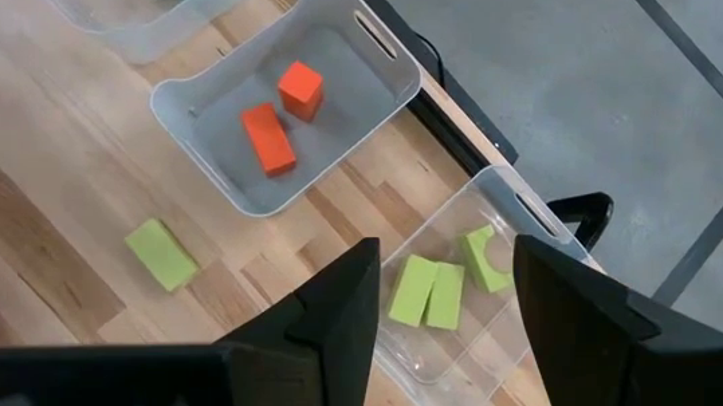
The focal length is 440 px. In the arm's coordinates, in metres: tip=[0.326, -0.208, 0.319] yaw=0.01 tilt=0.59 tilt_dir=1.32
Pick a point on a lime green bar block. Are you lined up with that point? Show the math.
Lime green bar block: pixel (154, 245)
Spot straight below the gripper: (365, 267)
Offset right in the image ~ -0.190 m
Offset up in the image ~ 0.016 m
Image right, in the arm's axes = (cos(yaw), sin(yaw)) = (cos(0.01), sin(0.01)) = (1.000, 0.010)
Image up, in the arm's axes = (-sin(yaw), cos(yaw)) = (-0.010, 1.000)
Move = offset right * image right + offset up * image up = -0.190 * (1.000, 0.010) + 0.016 * (-0.010, 1.000) = (-0.190, 0.014) m
Goal = tip + move = (0.326, -0.208) + (-0.190, 0.014) = (0.136, -0.194) m
Distance to move = sqrt((-0.190)**2 + 0.014**2) = 0.191 m
Lined up (within 0.02 m)? 0.191 >= 0.02, so no
